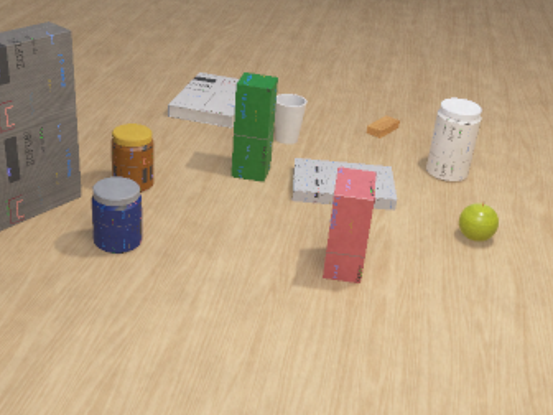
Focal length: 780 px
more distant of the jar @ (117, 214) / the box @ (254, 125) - The box
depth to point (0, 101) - 1.2 m
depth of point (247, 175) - 1.5 m
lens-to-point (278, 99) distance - 1.7 m
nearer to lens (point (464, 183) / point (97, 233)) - Point (97, 233)
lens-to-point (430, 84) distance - 2.0 m
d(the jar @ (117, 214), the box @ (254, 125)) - 0.4 m
